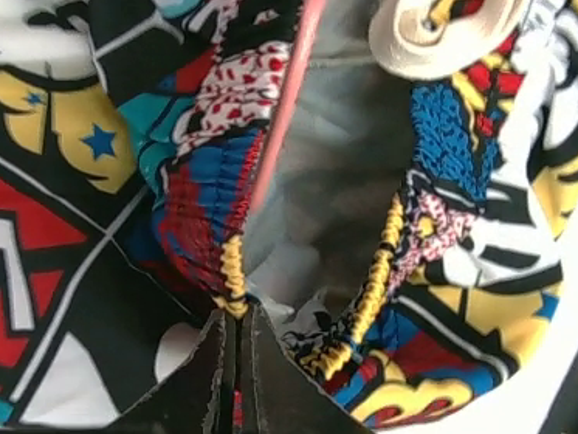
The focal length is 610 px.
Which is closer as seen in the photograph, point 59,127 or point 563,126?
point 59,127

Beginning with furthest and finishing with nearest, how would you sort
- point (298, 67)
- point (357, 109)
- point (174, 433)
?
point (357, 109)
point (298, 67)
point (174, 433)

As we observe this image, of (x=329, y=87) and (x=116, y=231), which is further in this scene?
(x=329, y=87)

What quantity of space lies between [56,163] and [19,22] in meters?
0.045

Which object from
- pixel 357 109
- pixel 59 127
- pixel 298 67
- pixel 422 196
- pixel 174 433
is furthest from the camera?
pixel 357 109

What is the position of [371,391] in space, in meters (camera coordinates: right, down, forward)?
(0.023, 0.049, 0.170)

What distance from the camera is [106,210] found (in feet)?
0.604

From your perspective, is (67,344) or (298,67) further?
(67,344)

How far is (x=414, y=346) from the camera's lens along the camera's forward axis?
7.27 inches

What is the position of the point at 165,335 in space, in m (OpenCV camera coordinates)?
(-0.037, 0.036, 0.180)

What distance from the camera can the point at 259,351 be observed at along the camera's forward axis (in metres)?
0.109

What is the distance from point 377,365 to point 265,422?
0.332ft

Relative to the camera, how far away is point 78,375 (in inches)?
7.03

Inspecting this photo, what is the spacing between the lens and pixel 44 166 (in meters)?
0.181

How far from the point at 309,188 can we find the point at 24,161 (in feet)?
0.318

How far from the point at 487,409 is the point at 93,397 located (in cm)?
16.3

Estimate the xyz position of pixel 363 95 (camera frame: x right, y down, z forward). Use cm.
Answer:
(2.4, -4.0, 20.5)

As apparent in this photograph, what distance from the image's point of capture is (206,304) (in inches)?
7.21

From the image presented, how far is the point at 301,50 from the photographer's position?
0.440 feet

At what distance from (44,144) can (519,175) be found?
15.0cm

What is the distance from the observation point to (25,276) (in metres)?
0.176

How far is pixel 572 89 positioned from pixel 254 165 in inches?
5.07

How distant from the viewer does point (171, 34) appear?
6.96 inches
